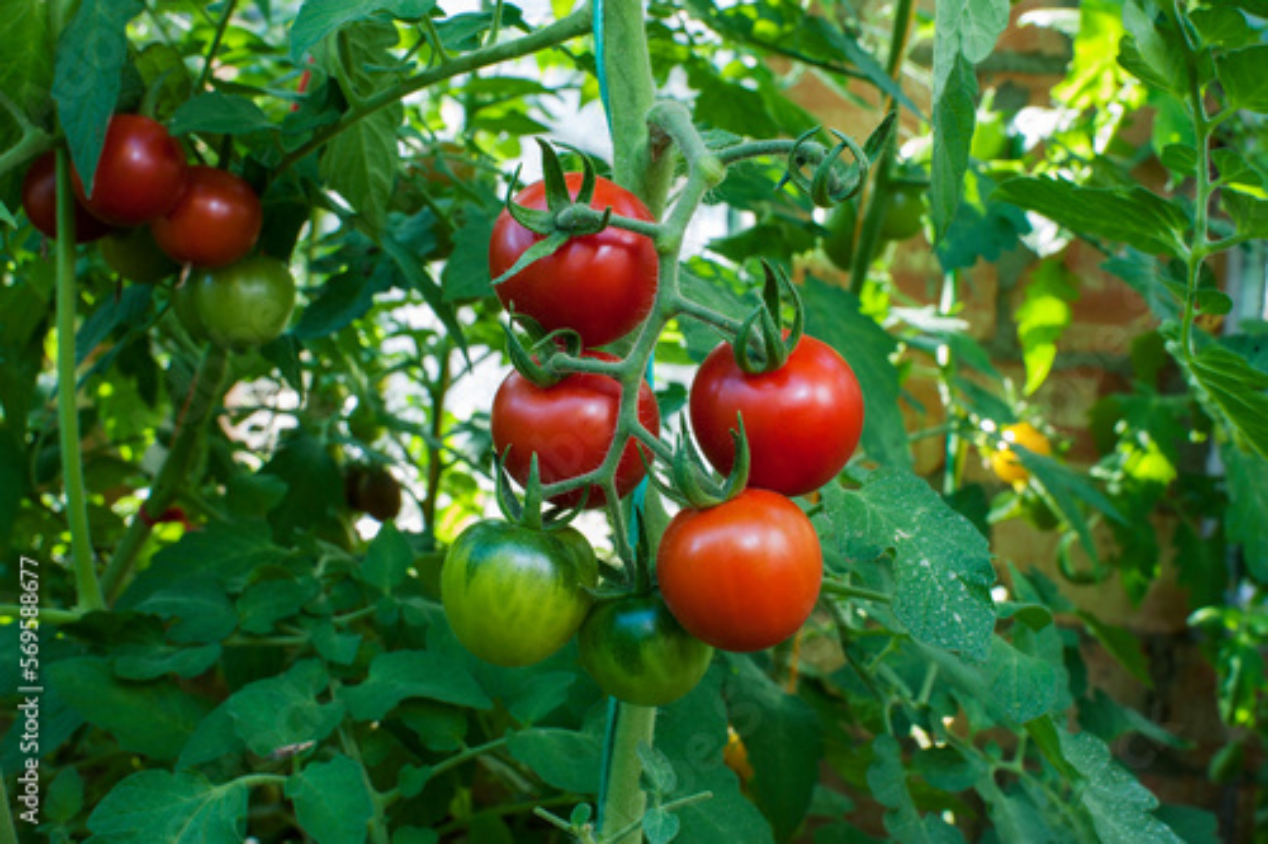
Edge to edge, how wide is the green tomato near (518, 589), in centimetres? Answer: About 4.5 cm.
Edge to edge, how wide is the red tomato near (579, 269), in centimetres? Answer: About 4.9 cm.
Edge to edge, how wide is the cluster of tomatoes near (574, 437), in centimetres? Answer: About 11.5 cm.
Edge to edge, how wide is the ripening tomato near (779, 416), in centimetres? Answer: About 4.9 cm.
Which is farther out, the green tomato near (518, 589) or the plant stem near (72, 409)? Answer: Probably the plant stem.
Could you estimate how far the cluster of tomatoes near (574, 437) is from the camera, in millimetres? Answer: Estimated at 421 mm.
